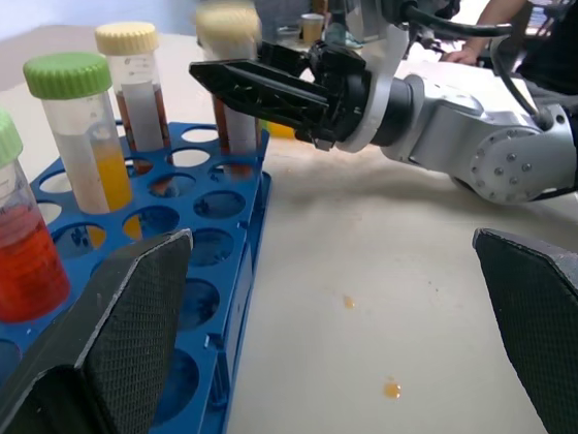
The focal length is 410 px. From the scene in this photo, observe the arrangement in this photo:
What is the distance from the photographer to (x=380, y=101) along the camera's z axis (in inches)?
9.64

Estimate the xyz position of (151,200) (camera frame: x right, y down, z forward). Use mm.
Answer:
(-76, -9, 225)

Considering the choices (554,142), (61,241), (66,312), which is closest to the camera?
(66,312)

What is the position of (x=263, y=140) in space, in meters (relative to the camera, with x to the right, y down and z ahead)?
(-0.017, -0.054, 0.284)

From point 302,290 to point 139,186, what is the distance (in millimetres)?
112

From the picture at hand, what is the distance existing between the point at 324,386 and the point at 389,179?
0.633ft

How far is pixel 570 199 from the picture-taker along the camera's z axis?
312mm

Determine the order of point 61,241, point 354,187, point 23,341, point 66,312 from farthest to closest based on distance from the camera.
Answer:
point 354,187
point 61,241
point 23,341
point 66,312

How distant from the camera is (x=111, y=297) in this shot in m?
0.066

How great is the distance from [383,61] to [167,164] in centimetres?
14.5

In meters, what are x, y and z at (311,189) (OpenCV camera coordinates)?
(0.017, -0.021, 0.316)

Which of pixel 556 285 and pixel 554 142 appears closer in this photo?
pixel 556 285

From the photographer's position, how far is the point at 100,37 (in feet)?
0.744

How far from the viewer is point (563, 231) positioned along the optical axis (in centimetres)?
27.7

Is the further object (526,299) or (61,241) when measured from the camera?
(61,241)

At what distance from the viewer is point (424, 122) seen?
0.270m

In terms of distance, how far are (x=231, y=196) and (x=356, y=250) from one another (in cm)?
8.6

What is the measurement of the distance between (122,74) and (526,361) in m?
0.244

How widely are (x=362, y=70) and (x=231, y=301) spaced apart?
15.9cm

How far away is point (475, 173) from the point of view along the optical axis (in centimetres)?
28.2

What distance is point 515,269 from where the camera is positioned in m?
0.083

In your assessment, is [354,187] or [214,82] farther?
[354,187]

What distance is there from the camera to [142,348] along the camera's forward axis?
0.241 ft
